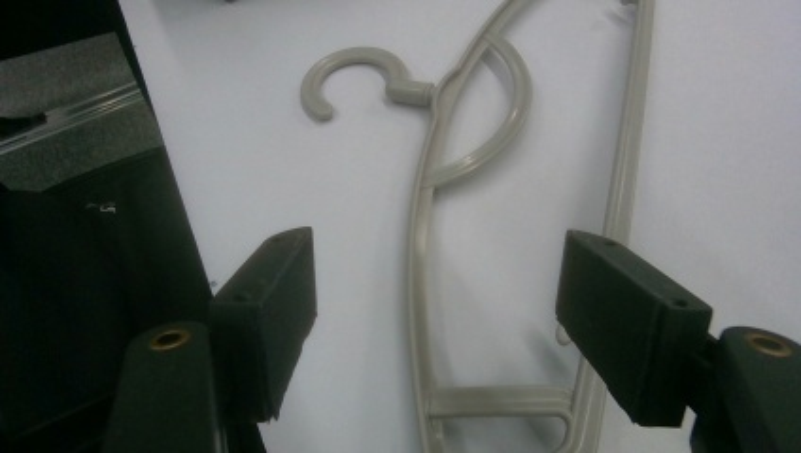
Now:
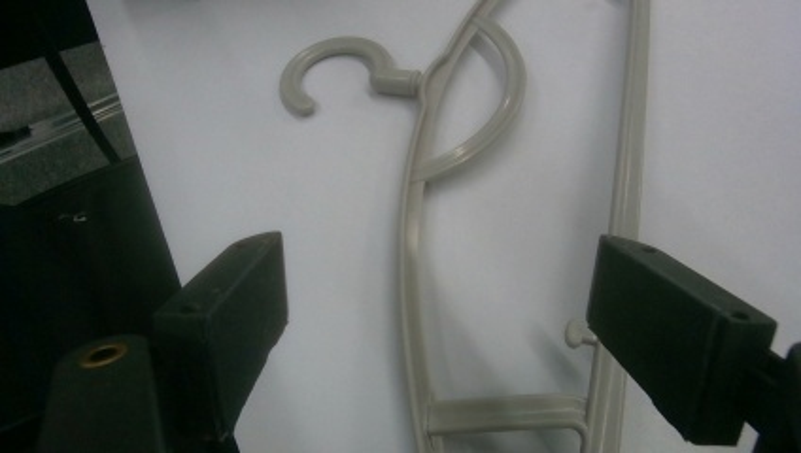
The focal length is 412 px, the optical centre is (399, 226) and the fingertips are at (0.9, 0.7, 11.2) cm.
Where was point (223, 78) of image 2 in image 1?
[247, 81]
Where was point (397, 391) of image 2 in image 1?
[402, 379]
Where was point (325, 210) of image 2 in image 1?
[341, 211]
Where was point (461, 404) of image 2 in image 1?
[460, 392]
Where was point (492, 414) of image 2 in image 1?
[487, 401]
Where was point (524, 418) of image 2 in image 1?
[515, 405]
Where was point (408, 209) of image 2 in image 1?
[418, 213]
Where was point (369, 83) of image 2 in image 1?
[384, 93]
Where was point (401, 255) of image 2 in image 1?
[410, 257]
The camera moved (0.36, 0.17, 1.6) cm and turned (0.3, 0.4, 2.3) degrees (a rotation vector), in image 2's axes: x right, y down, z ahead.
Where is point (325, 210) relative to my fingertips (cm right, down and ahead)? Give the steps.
In image 1: (341, 211)
Lens distortion: small
With the camera's turn undone = (341, 211) rotated by (-0.3, -0.4, -2.3) degrees = (338, 216)
Parallax in x = 338 - 325 = 13 px
Pixels from centre = 338 - 399 = -61 px
Depth = (focal length * move right - pixels from centre * move ahead) / parallax = (412 * 0.36 - (-61) * 1.6) / 13 = (148.32 - (-97.6)) / 13 = 245.92 / 13 = 18.9 cm
Right of the camera = (x - centre x) * depth / focal length = (325 - 399) * 18.9 / 412 = -3.4 cm
Down from the camera = (y - centre y) * depth / focal length = (210 - 226) * 18.9 / 412 = -0.7 cm
From the fingertips = (right, down, depth) - fingertips = (-3.4, -0.7, 18.9) - (0.9, 0.7, 11.2) = (-4.3, -1.4, 7.7) cm
If I closed now, would that point be between the fingertips? no
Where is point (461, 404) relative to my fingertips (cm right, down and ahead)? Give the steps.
In image 1: (460, 392)
Lens distortion: small, but the shift is too small to rely on once the turn is undone
Estimated depth ~ 14.6 cm
Right of the camera = (x - centre x) * depth / focal length = (461 - 399) * 14.6 / 412 = 2.2 cm
Down from the camera = (y - centre y) * depth / focal length = (404 - 226) * 14.6 / 412 = 6.3 cm
From the fingertips = (right, down, depth) - fingertips = (2.2, 6.3, 14.6) - (0.9, 0.7, 11.2) = (1.3, 5.6, 3.4) cm
If I closed now, would that point be between the fingertips? no
